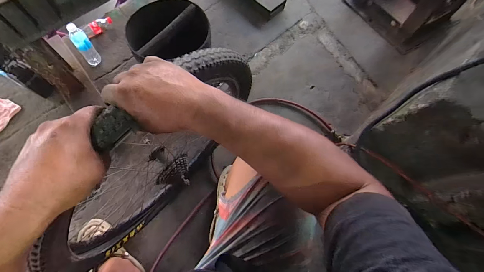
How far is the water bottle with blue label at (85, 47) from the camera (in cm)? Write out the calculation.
Endpoints: (68, 23), (98, 65)
Actual span ≈ 22.5 cm
Span in pixels = sqrt((98 - 68)^2 + (65 - 23)^2) = 52 px
Focal length ≈ 240 px
Distance from the camera = focal length * actual span / span in pixels = 240 * 22.5 / 52 = 103.8 cm
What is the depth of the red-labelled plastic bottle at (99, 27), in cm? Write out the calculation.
Endpoints: (86, 33), (112, 20)
Actual span ≈ 14.4 cm
Span in pixels = sqrt((112 - 86)^2 + (33 - 20)^2) = 29 px
Distance from the camera = focal length * actual span / span in pixels = 240 * 14.4 / 29 = 119.2 cm
